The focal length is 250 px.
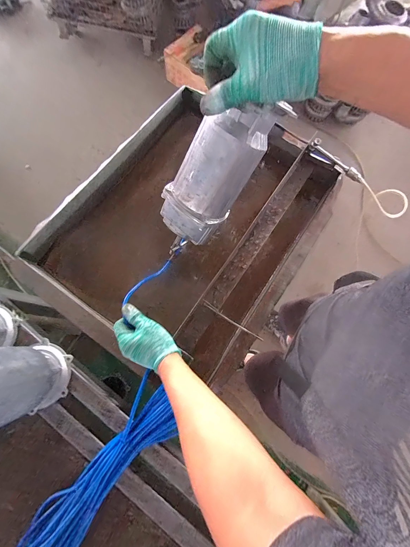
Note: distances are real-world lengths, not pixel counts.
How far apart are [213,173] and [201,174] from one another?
22 mm

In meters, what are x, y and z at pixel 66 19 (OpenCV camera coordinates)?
(-1.066, -1.959, 1.853)

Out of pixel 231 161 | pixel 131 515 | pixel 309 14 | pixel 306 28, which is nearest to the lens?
pixel 306 28

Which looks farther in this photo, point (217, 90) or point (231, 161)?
point (231, 161)

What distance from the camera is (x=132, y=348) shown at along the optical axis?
447 millimetres

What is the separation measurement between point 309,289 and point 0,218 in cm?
197.1

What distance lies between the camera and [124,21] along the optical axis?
177.1 cm

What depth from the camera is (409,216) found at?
1434 millimetres

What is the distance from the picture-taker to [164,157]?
30.08 inches

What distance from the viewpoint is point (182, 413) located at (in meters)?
0.349

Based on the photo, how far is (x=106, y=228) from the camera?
0.722m

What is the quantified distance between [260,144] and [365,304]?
0.289m

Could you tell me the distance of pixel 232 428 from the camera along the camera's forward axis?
32.9 cm

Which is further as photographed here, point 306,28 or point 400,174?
point 400,174

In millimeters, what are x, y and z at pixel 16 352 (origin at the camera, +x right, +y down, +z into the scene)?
(-316, 132, 416)

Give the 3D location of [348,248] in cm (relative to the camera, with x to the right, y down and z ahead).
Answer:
(85.2, -15.1, 146.4)

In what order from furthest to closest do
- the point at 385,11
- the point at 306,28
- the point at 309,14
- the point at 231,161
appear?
the point at 309,14 > the point at 385,11 > the point at 231,161 > the point at 306,28

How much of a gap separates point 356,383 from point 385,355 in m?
0.043

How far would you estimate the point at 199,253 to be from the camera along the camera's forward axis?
2.295 ft

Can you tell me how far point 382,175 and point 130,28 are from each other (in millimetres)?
2038

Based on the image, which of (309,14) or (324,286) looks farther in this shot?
(309,14)

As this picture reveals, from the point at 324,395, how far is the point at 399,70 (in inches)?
14.03

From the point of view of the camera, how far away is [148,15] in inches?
66.15
